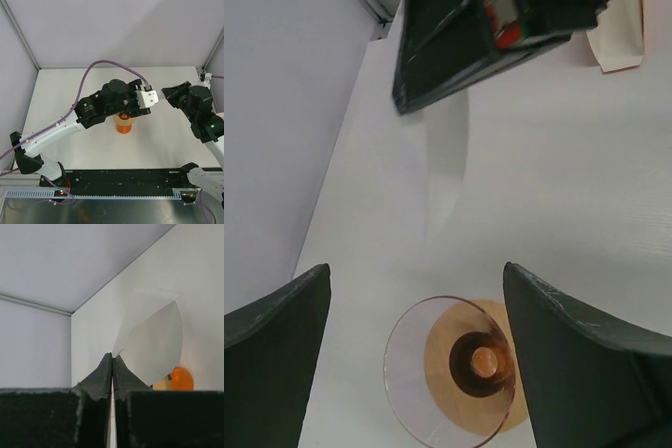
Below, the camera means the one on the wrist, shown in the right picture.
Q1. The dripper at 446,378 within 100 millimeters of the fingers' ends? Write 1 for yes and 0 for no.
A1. 0

